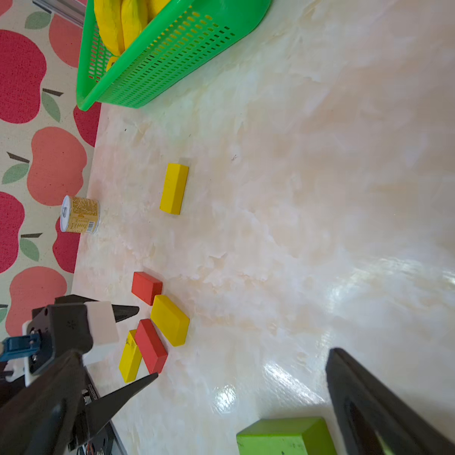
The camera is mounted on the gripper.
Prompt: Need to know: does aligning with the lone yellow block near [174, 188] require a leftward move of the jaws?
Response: Yes

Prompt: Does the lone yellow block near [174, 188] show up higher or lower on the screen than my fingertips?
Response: Higher

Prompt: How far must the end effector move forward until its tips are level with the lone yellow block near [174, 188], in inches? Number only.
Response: 9.8

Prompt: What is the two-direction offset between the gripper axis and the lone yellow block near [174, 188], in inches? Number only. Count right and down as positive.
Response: [-1.4, 0.9]

